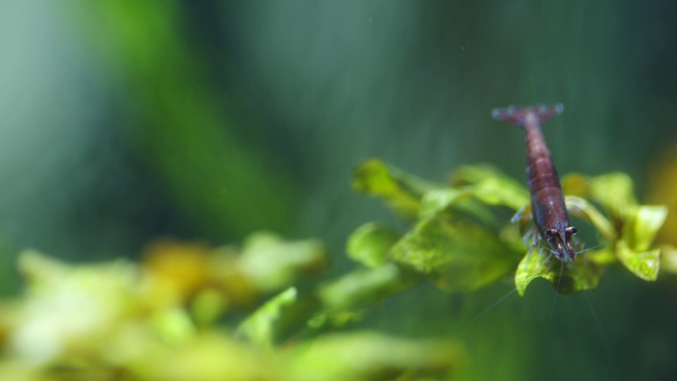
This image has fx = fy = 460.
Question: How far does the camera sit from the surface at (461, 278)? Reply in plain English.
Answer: The depth at the surface at (461, 278) is 2.0in.

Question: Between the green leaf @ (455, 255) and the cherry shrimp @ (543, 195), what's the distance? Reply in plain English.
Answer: The estimated distance from the cherry shrimp @ (543, 195) to the green leaf @ (455, 255) is 0.5in.

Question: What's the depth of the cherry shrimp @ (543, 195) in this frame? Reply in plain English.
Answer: The range from the camera to the cherry shrimp @ (543, 195) is 2.1in.

